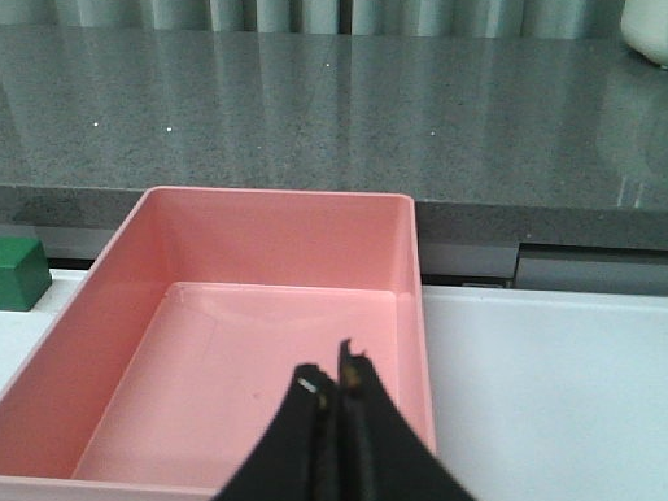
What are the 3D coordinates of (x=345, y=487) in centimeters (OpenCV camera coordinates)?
(0.2, 3.6, 9.8)

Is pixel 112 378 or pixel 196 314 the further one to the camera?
pixel 196 314

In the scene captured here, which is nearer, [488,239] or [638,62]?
[488,239]

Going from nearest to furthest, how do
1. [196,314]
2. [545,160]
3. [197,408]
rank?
[197,408] → [196,314] → [545,160]

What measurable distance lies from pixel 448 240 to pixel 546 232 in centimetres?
8.8

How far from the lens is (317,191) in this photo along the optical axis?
0.56 meters

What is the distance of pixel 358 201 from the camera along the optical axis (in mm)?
560

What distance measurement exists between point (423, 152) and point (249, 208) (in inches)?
8.33

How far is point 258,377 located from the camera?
0.51 m

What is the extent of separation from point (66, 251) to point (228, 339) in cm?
21.0

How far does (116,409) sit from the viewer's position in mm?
479

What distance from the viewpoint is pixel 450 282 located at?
2.100 feet

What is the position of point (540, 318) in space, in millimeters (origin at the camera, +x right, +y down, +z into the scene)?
(187, 62, 588)

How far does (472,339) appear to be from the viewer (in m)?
0.56

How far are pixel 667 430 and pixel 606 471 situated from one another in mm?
68

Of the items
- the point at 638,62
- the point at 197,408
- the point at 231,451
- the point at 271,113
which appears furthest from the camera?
the point at 638,62

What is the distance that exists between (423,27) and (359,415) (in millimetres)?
1114

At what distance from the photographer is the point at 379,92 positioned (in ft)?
2.79

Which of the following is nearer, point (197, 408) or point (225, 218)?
point (197, 408)

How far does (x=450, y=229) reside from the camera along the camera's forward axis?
59.7 centimetres

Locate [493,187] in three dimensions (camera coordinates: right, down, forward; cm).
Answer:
(15.1, -6.0, 60.7)

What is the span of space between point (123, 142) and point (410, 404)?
447mm

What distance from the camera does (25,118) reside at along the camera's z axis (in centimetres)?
74.7
